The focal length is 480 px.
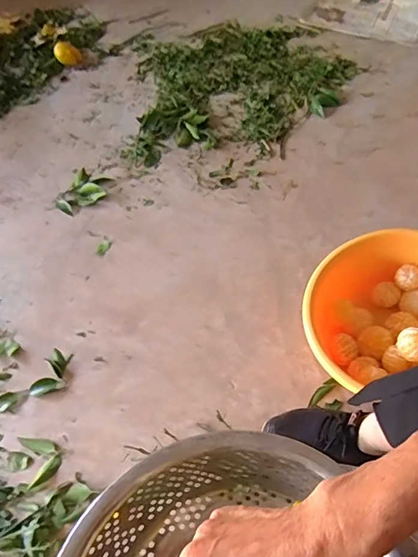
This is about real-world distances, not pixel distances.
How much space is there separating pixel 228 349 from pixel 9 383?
1.291 ft

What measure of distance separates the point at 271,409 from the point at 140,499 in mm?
245

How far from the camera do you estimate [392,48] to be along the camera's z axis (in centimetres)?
129.1

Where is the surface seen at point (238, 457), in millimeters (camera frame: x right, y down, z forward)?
(42, 246, 636)

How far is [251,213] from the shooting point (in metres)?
1.041

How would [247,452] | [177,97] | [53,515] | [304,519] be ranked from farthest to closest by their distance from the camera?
[177,97]
[53,515]
[247,452]
[304,519]

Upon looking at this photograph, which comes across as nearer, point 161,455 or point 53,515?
point 161,455

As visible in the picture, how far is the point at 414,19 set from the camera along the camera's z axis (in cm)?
131.3

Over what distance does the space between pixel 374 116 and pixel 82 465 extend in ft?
3.210

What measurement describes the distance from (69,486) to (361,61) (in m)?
1.220

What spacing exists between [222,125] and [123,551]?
3.138 ft

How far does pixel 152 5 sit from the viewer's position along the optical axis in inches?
64.17

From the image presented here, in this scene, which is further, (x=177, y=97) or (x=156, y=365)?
(x=177, y=97)

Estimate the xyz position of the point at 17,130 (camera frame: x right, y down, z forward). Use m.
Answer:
(-0.470, -0.366, 1.369)

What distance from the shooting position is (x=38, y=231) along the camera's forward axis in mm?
1132

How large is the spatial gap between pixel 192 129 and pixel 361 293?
62.0 cm

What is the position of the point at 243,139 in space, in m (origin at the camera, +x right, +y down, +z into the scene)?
(0.092, -0.325, 1.183)

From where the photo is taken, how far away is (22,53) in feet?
5.087

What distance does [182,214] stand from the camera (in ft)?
3.564

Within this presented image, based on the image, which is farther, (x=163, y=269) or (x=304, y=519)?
(x=163, y=269)

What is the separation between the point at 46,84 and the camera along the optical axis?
1466mm

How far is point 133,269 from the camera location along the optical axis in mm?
1013

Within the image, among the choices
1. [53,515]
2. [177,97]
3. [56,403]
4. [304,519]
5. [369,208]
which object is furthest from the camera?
[177,97]
